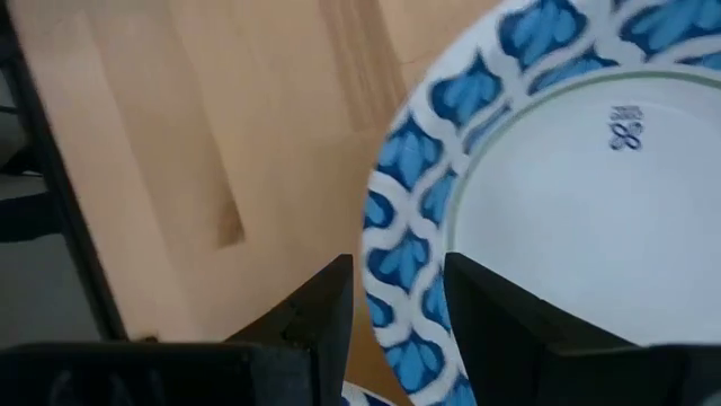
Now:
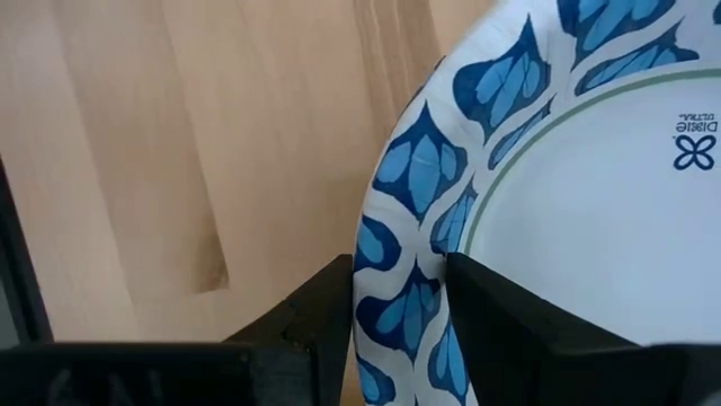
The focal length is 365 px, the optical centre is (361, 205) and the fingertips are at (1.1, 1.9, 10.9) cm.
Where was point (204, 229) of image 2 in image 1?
[223, 197]
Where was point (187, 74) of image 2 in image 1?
[201, 77]
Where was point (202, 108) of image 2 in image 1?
[214, 102]
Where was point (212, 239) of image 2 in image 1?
[230, 205]
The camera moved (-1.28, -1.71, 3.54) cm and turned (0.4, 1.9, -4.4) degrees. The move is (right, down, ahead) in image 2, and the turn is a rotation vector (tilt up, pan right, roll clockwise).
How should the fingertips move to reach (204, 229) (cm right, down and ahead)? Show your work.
Same point in image 1: (223, 197)
Lens distortion: small
Without the rotation = (223, 197) rotated by (-0.4, -1.9, 4.4) degrees = (210, 188)
Parallax in y = 188 - 229 = -41 px
Pixels from centre = 188 - 205 = -17 px
Depth = (focal length * move down - pixels from centre * move ahead) / parallax = (365 * (-1.71) - (-17) * 3.54) / (-41) = (-624.15 - (-60.18)) / (-41) = -563.97 / (-41) = 13.8 cm
Right of the camera = (x - centre x) * depth / focal length = (204 - 361) * 13.8 / 365 = -5.9 cm
Down from the camera = (y - centre y) * depth / focal length = (229 - 205) * 13.8 / 365 = 0.9 cm
Offset = (right, down, depth) - fingertips = (-5.9, 0.9, 13.8) - (1.1, 1.9, 10.9) = (-7.0, -1.0, 2.9) cm
Would closing now pinch that exact spot? no
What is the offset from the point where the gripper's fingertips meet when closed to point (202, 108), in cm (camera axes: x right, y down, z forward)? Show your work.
Same point in image 1: (214, 102)
Lens distortion: small
Without the rotation = (214, 102) rotated by (-0.4, -1.9, 4.4) degrees = (208, 92)
Parallax in y = 92 - 108 = -16 px
Pixels from centre = 92 - 205 = -113 px
Depth = (focal length * move down - pixels from centre * move ahead) / parallax = (365 * (-1.71) - (-113) * 3.54) / (-16) = (-624.15 - (-400.02)) / (-16) = -224.13 / (-16) = 14.0 cm
Right of the camera = (x - centre x) * depth / focal length = (202 - 361) * 14.0 / 365 = -6.1 cm
Down from the camera = (y - centre y) * depth / focal length = (108 - 205) * 14.0 / 365 = -3.7 cm
Offset = (right, down, depth) - fingertips = (-6.1, -3.7, 14.0) - (1.1, 1.9, 10.9) = (-7.2, -5.6, 3.1) cm
Would closing now pinch that exact spot? no
